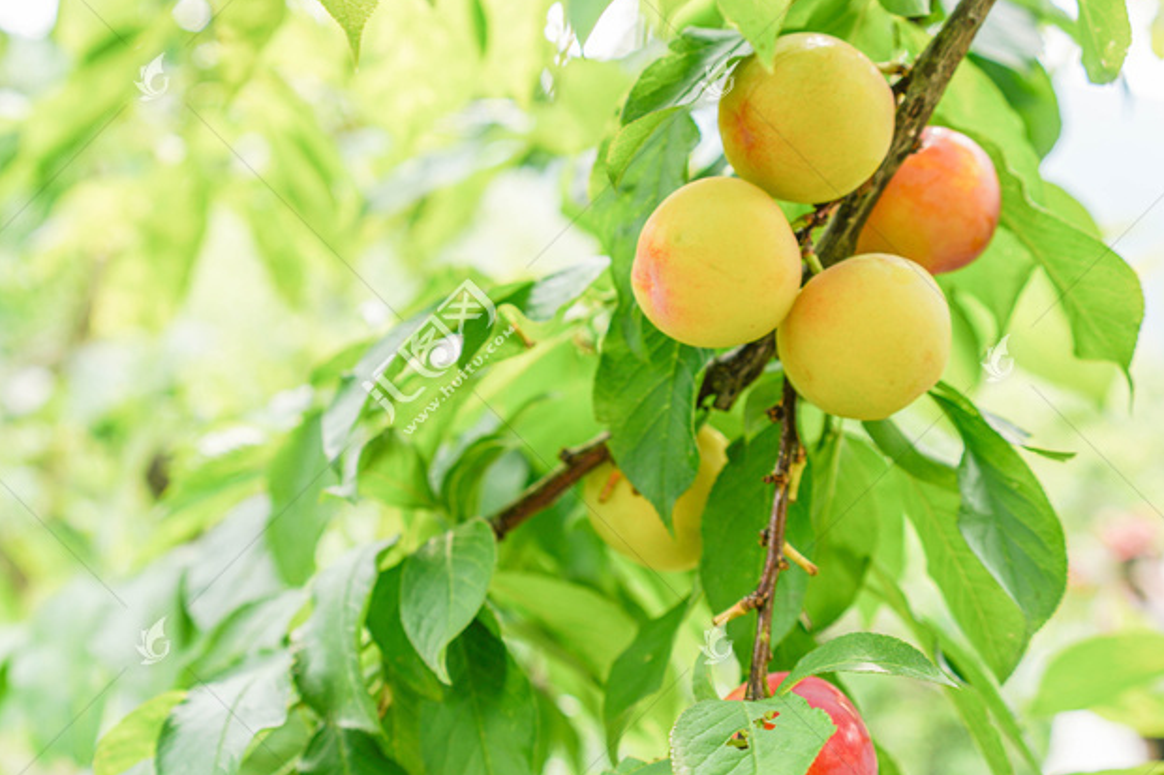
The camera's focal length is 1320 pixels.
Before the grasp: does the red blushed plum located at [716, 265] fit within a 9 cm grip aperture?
Yes.
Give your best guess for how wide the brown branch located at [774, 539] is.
0.5 cm.
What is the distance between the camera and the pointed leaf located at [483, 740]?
37.8 cm.
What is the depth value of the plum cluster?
33.6 cm.
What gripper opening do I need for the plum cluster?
9.9 cm.
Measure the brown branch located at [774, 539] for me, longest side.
8.1 cm.
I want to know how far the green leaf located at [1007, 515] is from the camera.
35.9 cm.
